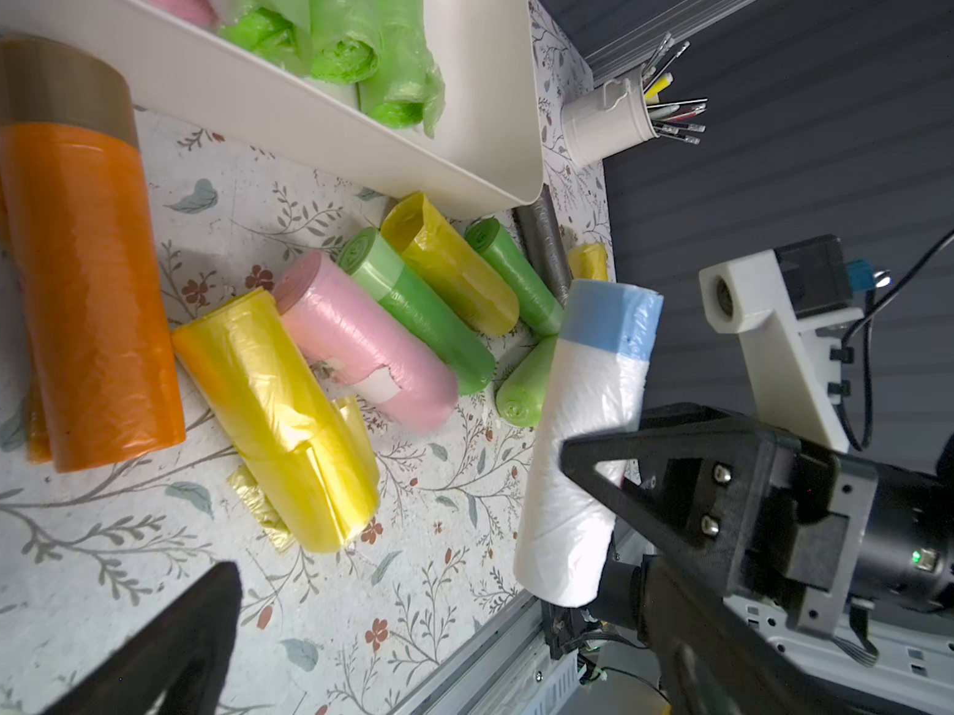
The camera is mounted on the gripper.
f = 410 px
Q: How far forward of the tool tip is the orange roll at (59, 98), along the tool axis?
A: 11.0 centimetres
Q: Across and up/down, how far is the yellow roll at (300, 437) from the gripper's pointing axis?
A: left by 6.7 centimetres, down by 3.8 centimetres
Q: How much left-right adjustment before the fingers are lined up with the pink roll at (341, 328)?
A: left by 5.4 centimetres
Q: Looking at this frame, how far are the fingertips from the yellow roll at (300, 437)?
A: 12.3 centimetres
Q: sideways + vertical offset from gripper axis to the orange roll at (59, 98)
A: left by 13.9 centimetres, up by 9.6 centimetres
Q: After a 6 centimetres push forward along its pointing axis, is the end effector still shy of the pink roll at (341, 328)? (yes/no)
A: yes
